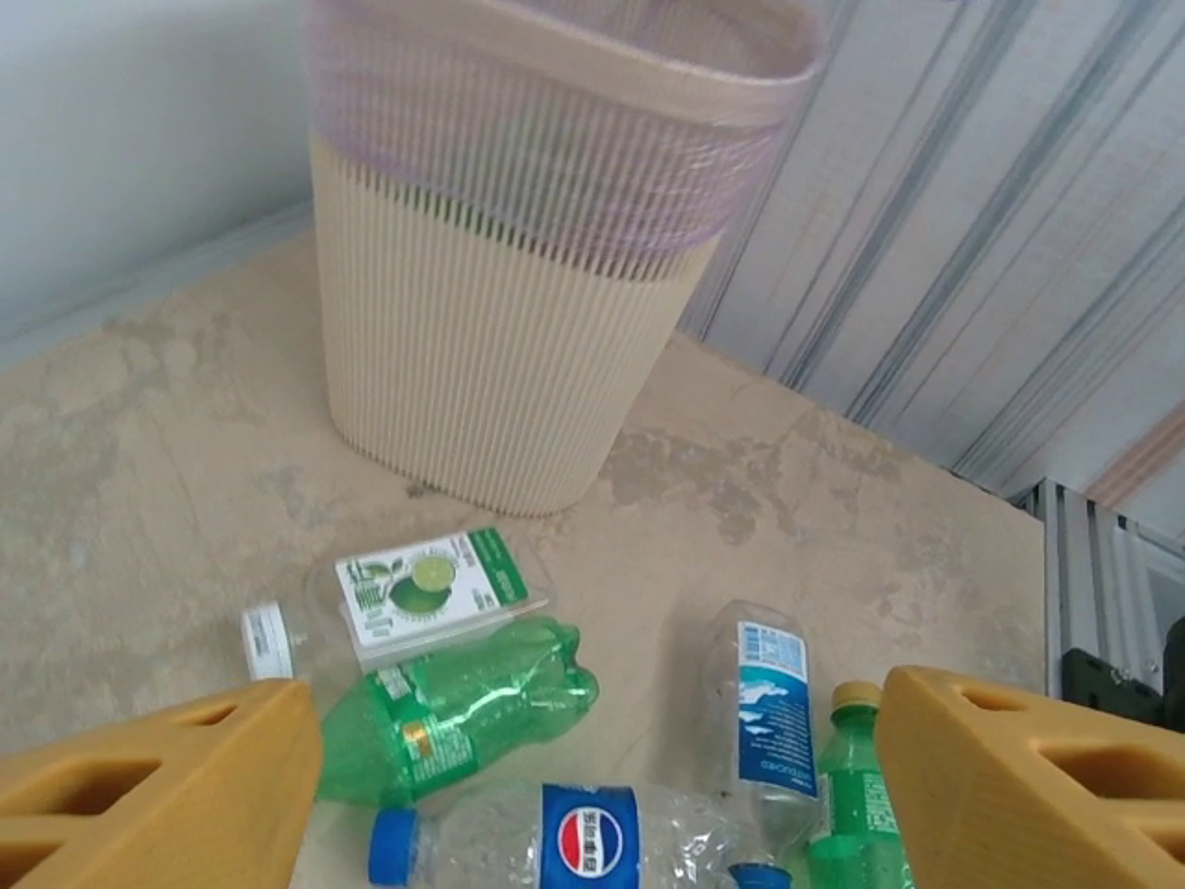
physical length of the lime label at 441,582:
0.092 metres
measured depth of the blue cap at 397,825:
0.307 metres
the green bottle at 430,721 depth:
0.320 metres
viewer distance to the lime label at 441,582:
0.389 metres
